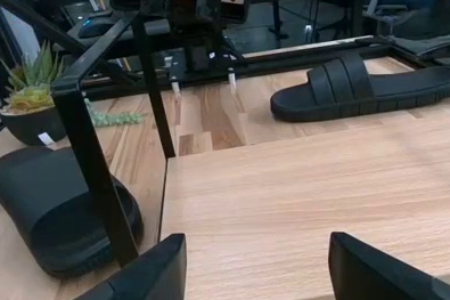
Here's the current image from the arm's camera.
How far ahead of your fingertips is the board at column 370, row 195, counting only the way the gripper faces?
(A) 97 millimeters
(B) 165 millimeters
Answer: B
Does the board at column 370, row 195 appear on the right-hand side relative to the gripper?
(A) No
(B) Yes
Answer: B
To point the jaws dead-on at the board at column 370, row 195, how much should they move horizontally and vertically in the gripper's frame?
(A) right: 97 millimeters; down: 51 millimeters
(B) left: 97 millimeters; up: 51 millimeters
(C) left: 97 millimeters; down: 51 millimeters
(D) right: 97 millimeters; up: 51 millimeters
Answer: A
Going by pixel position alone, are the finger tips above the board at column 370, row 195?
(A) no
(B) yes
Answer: A
